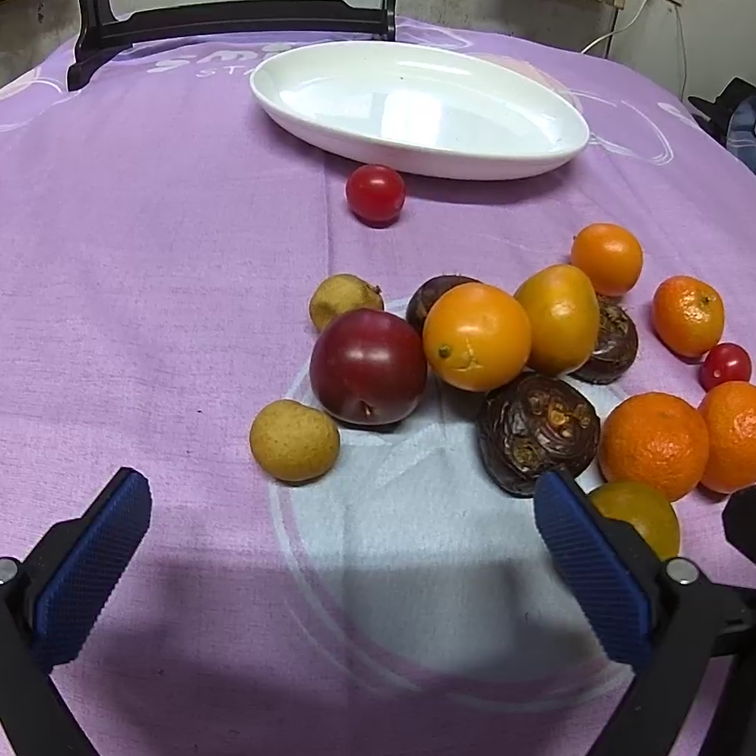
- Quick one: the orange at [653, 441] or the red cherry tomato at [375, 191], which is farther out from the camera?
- the red cherry tomato
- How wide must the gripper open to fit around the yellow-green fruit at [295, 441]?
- approx. 28 mm
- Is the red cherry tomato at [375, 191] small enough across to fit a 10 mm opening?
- no
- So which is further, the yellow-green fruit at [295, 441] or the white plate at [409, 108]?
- the white plate
